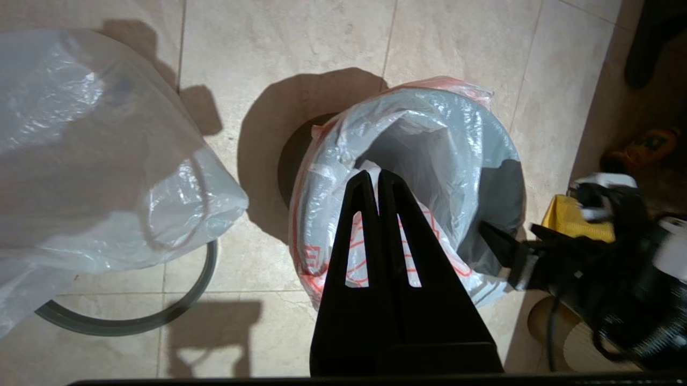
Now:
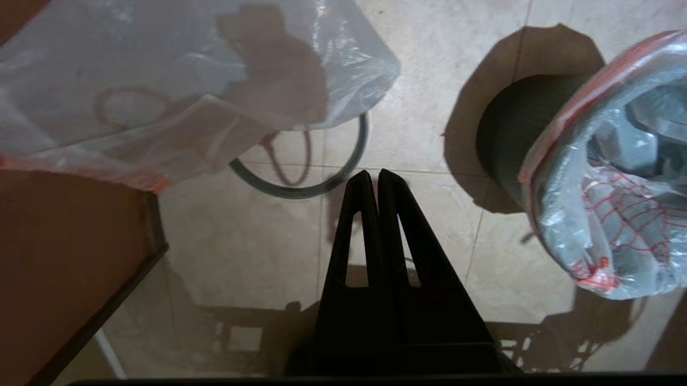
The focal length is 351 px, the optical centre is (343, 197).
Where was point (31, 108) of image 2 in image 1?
out of view
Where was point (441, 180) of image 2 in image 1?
[296, 298]
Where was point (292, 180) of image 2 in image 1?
[122, 312]
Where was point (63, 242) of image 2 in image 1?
out of view
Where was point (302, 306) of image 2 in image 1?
out of view
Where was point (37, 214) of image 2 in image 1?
out of view
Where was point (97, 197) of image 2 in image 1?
out of view
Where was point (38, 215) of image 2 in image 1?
out of view
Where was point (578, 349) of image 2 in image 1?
out of view
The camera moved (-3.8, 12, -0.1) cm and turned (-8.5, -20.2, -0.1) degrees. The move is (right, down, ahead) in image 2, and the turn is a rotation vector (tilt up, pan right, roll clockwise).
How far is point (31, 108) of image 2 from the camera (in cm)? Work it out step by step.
Match in image 1: out of view, so can't triangulate
Depth ≈ 28.8 cm
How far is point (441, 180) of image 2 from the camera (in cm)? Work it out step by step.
Match in image 1: (296, 298)
Lens distortion: small
Without the rotation = (296, 298) rotated by (8.5, 20.2, 0.1) degrees = (421, 244)
Parallax in y = 244 − 180 = 64 px
Pixels from centre = 244 − 197 = 47 px
Depth = (focal length × move down − pixels from centre × move ahead) / parallax = (351 × 12 − 47 × (-0.1)) / 64 = (4212 − (-4.7)) / 64 = 4216.7 / 64 = 65.9 cm
